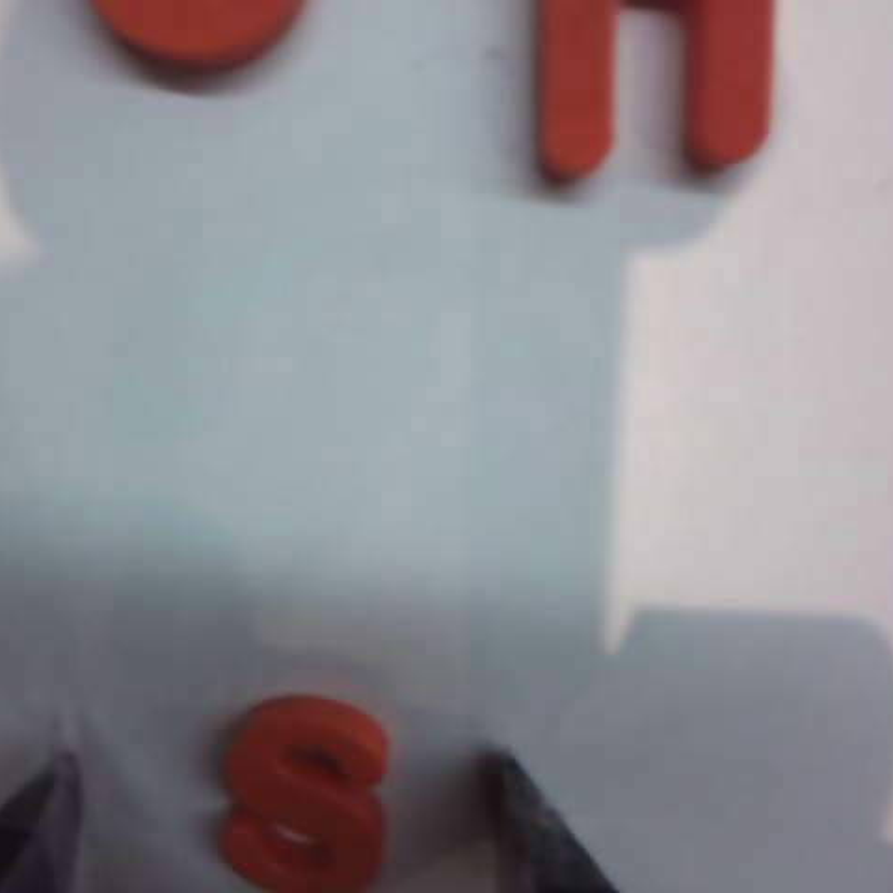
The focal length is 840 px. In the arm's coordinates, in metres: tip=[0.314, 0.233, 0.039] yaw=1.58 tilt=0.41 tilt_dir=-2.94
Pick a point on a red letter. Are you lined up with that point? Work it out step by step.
Red letter: at (304, 828)
Where the gripper would land: (287, 760)
Error right in the image ≈ 0.002 m
Error up in the image ≈ -0.009 m
Image right, in the arm's axes = (cos(yaw), sin(yaw)) = (cos(1.58), sin(1.58)) = (-0.009, 1.000)
Image up, in the arm's axes = (-sin(yaw), cos(yaw)) = (-1.000, -0.009)
Move = error right * image right + error up * image up = 0.002 * (-0.009, 1.000) + (-0.009) * (-1.000, -0.009) = (0.009, 0.002) m
New position = tip + move = (0.314, 0.233) + (0.009, 0.002) = (0.323, 0.235) m
Length of the move = sqrt(0.009^2 + 0.002^2) = 0.009 m
Lined up (within 0.02 m)? 0.009 < 0.02, so yes
